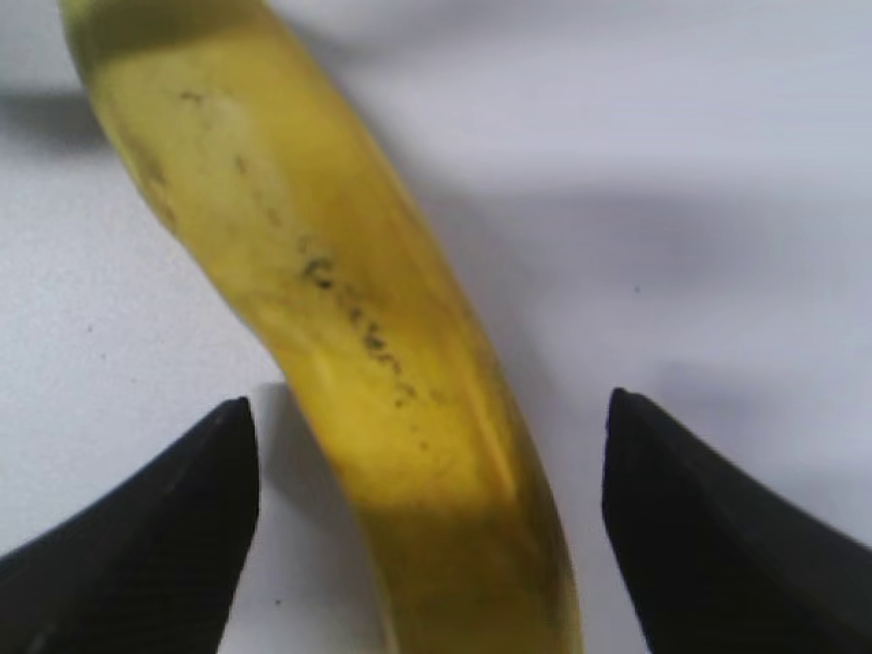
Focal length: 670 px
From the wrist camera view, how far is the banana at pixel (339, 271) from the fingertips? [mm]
About 39mm.
